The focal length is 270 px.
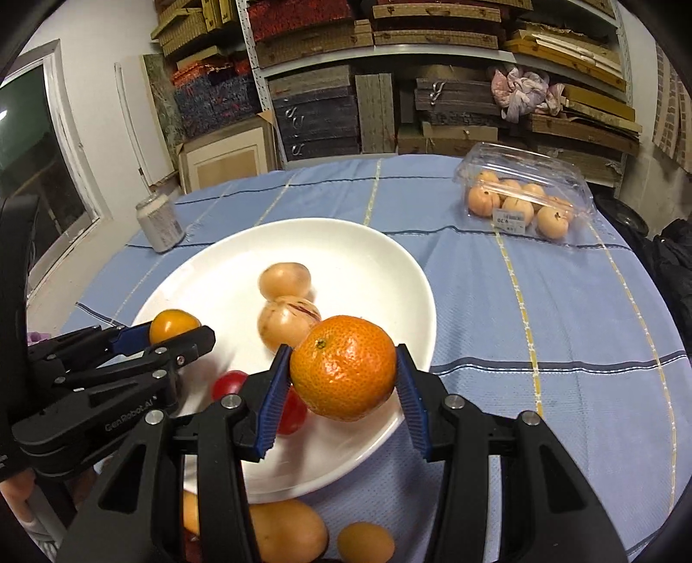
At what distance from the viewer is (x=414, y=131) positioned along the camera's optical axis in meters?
1.090

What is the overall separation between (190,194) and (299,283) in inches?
21.80

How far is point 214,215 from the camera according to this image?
1.376ft

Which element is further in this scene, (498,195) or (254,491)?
(498,195)

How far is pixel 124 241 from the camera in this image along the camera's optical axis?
1021 mm

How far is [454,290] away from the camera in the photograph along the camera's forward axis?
21.0cm

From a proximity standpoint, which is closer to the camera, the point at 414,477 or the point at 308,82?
the point at 414,477

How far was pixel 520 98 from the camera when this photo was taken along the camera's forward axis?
66.9 cm

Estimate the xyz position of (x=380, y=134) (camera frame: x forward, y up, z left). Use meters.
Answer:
(1.081, 0.692, -0.179)

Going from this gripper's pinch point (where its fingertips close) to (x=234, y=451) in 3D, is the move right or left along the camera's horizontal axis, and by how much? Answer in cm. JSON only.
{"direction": "left", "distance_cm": 3.0}

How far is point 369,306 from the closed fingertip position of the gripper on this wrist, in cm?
7.9

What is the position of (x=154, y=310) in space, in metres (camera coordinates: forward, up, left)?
(0.211, -0.025, 0.183)

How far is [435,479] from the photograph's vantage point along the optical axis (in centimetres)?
11.2

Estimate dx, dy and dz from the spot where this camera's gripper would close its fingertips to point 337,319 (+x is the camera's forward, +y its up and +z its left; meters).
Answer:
(-0.017, 0.022, 0.003)

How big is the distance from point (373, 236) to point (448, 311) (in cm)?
9.0

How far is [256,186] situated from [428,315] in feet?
1.442

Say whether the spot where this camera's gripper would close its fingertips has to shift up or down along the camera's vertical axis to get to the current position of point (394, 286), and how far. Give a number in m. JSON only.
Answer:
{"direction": "up", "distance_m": 0.035}

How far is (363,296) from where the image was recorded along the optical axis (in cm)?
21.2

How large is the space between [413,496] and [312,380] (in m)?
0.095

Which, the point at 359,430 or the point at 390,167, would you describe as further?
the point at 390,167

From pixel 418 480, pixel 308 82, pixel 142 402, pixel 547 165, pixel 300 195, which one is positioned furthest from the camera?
pixel 308 82

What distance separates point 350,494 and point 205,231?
0.401 m

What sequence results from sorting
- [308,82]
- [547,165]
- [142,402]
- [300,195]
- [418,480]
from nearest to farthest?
[142,402], [418,480], [547,165], [300,195], [308,82]

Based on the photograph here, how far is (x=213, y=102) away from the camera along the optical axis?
3.550 feet

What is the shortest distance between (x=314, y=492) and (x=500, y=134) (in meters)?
1.338

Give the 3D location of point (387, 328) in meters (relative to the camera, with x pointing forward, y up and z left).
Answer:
(0.182, -0.030, -0.032)

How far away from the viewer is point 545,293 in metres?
0.188
